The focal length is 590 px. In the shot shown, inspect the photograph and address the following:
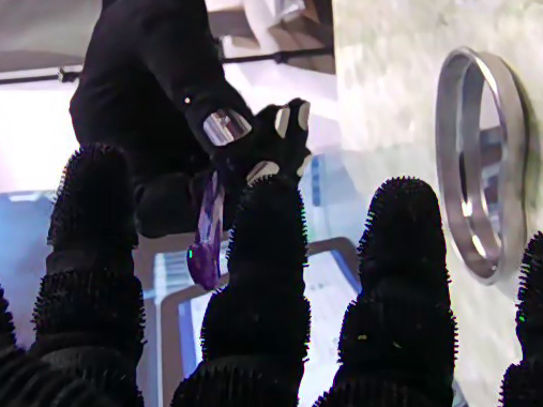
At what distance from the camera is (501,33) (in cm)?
44.3

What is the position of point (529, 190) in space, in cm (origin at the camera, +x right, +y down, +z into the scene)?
(18.5, -1.1, 44.5)

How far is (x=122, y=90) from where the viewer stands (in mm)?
241

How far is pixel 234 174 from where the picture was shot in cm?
20.5

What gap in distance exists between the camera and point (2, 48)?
63.26 inches

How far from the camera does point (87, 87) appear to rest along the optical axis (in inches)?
9.74

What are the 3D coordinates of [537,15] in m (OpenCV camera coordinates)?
(0.171, -0.123, 0.392)

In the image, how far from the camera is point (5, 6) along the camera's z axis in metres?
1.995

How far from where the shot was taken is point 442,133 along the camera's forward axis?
0.541 metres

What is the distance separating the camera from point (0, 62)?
1503 mm

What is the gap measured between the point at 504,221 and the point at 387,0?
34.6 cm

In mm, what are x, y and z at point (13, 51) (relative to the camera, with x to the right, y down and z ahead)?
(-744, -436, 1596)

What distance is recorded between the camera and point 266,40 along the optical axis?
1747 millimetres
